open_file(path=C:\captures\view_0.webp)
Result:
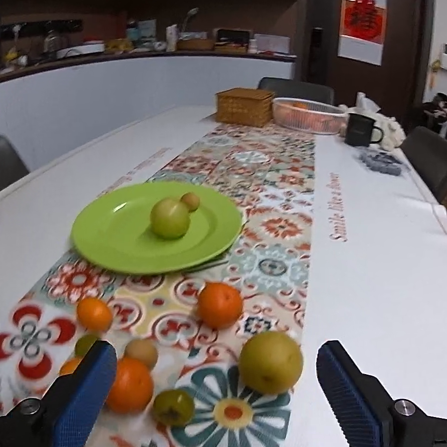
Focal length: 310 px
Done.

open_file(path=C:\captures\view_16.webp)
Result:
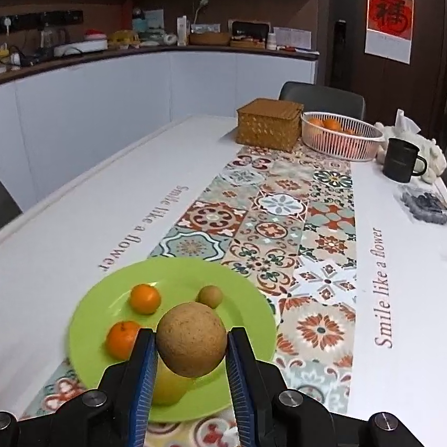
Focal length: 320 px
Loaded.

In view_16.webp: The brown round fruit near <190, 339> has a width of 0.025 m.
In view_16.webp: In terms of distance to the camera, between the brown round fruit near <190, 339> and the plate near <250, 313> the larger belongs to the plate.
